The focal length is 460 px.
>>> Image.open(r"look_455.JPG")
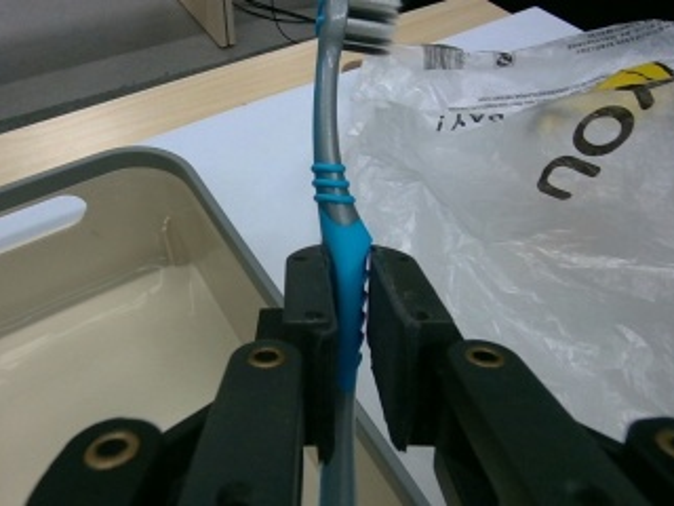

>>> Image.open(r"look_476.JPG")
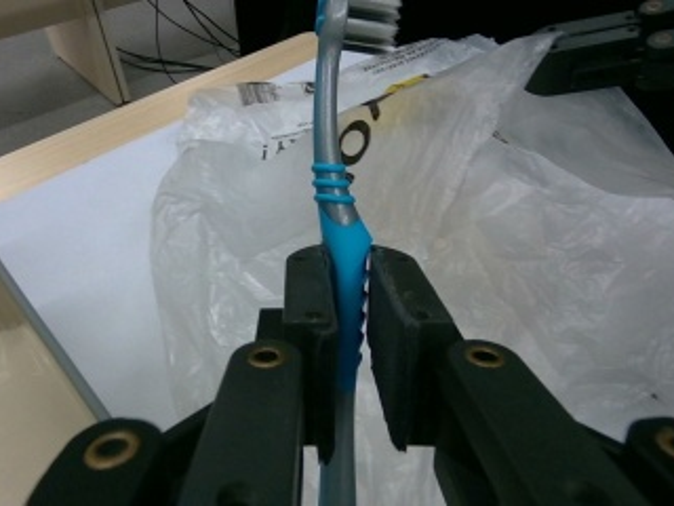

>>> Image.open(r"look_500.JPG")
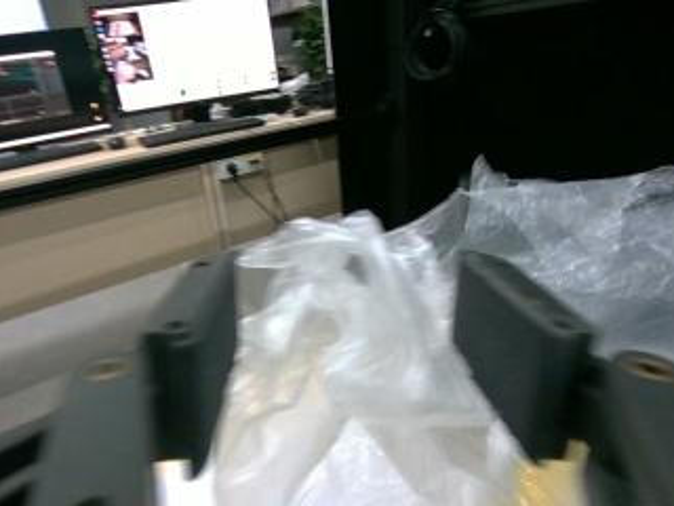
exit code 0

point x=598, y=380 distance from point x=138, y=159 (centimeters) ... 107.1
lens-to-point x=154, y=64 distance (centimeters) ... 160.8
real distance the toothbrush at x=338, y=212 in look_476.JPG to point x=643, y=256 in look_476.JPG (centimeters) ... 30.5
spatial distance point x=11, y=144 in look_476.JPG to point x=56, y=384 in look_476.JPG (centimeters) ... 164.0
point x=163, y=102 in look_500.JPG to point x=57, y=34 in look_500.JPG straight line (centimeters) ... 39.2
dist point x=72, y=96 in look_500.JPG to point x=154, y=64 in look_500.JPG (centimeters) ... 31.4
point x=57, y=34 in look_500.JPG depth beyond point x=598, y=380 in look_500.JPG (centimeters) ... 141.3
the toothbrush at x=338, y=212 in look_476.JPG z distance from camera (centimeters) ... 8.9
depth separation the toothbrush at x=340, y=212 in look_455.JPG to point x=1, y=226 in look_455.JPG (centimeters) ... 21.4
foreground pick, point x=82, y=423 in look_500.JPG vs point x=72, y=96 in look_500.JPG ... point x=82, y=423 in look_500.JPG
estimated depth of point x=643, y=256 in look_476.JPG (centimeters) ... 31.6
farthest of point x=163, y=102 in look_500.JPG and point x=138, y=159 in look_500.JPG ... point x=163, y=102 in look_500.JPG
